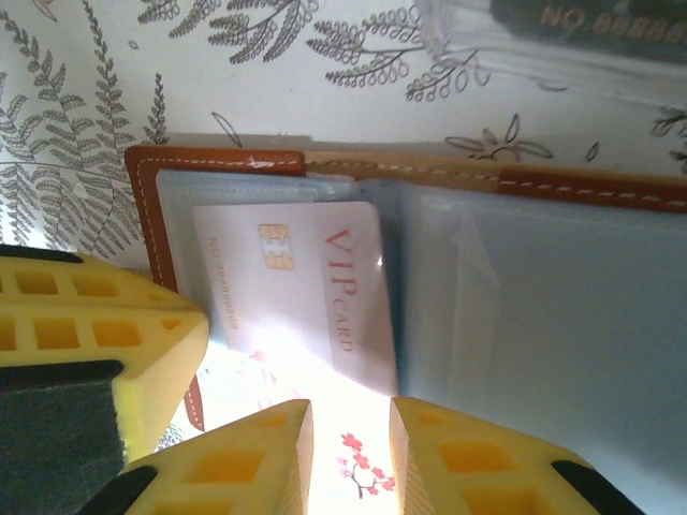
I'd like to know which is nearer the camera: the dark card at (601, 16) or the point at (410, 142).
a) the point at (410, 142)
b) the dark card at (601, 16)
b

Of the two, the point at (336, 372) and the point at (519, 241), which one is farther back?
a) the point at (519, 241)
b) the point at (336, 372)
b

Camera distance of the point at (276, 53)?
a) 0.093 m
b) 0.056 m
a

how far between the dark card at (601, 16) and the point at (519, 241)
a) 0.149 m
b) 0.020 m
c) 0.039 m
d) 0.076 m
c

